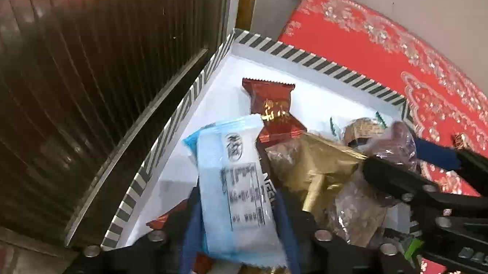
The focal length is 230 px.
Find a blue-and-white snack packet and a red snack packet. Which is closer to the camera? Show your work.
Blue-and-white snack packet: pixel (237, 214), depth ≈ 10.4 cm
Red snack packet: pixel (269, 97), depth ≈ 19.2 cm
Depths: 10.4 < 19.2
Closer: blue-and-white snack packet
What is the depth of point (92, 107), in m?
0.279
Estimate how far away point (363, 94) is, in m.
0.231
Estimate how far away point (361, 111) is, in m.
0.235
